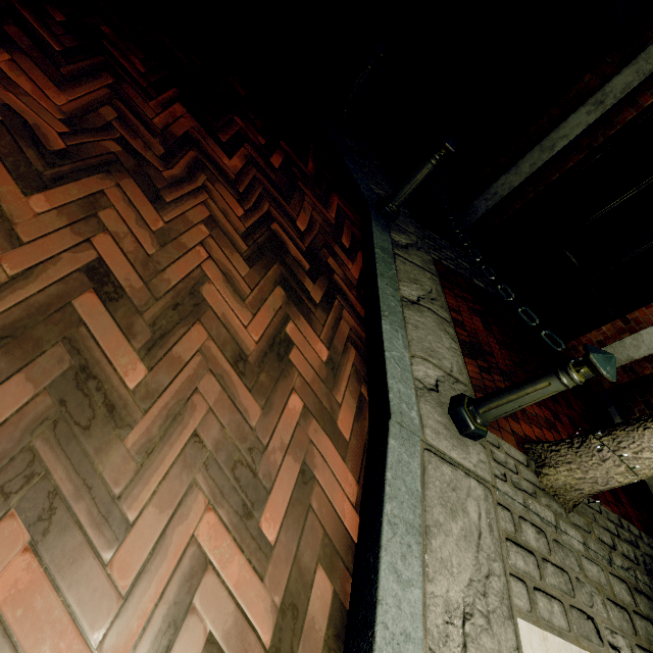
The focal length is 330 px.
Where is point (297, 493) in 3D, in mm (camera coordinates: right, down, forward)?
(-128, 734, 1437)

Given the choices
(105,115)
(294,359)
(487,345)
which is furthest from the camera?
(487,345)

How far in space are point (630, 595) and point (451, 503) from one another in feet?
6.17

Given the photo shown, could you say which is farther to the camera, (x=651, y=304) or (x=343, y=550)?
(x=651, y=304)

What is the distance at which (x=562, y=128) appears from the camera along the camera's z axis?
4742mm

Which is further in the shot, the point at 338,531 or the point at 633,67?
the point at 633,67

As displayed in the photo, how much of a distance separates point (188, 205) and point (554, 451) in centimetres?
309

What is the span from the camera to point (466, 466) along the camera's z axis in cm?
197

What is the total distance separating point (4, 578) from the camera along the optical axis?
0.84 meters

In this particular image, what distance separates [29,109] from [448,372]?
2.97m

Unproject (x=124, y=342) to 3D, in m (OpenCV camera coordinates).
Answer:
(-0.83, 0.07, 1.34)

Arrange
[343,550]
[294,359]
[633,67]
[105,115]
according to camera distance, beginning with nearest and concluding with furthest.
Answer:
1. [343,550]
2. [294,359]
3. [105,115]
4. [633,67]

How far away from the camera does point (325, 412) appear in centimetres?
178

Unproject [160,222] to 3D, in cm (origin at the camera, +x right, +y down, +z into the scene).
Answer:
(-91, -57, 180)

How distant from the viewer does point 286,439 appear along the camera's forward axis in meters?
1.54

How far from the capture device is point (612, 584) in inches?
89.4

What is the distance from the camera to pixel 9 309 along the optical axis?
3.83 feet

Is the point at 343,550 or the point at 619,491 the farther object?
the point at 619,491

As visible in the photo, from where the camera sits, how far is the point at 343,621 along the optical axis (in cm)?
127

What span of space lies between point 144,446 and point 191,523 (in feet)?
1.05

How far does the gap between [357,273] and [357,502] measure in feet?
5.88

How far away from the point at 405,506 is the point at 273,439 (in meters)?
0.69

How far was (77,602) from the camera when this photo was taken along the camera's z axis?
2.94 feet
